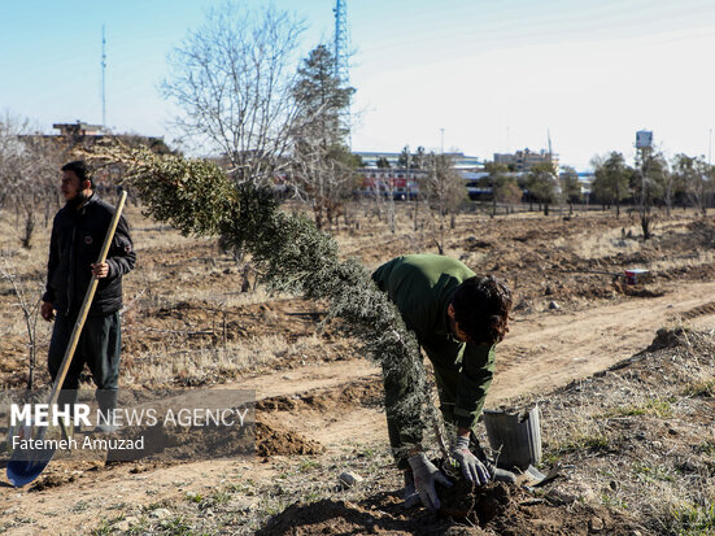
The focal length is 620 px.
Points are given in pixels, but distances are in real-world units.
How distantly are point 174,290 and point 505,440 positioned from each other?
9799mm

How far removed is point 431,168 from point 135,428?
2419 centimetres

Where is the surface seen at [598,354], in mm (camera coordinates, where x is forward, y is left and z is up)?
(7568, -2947, -1061)

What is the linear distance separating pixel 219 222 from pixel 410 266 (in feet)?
2.89

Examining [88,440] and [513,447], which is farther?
[88,440]

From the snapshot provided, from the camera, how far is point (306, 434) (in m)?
5.04

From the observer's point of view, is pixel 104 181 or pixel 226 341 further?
pixel 104 181

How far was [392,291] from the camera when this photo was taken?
9.66ft

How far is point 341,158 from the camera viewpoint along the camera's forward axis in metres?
23.7

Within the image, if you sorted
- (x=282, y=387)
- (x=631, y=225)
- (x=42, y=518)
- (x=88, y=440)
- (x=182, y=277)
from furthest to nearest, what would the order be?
(x=631, y=225)
(x=182, y=277)
(x=282, y=387)
(x=88, y=440)
(x=42, y=518)

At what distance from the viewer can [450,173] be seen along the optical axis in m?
31.1

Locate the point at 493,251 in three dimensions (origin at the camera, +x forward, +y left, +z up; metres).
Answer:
(18.03, -3.95, 0.49)

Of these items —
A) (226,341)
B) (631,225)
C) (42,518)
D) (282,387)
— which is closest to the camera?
(42,518)

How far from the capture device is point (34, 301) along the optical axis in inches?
396

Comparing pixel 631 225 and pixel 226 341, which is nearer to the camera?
pixel 226 341

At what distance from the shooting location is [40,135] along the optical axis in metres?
26.6

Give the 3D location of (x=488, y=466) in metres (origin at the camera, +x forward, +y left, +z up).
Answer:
(2.87, -0.61, -0.92)

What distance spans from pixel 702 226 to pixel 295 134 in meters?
17.7

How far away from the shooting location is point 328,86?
13742 millimetres

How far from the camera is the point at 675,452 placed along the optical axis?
3456 mm

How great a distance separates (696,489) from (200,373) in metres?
4.83

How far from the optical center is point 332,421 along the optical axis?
17.7 feet

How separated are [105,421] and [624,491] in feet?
11.2
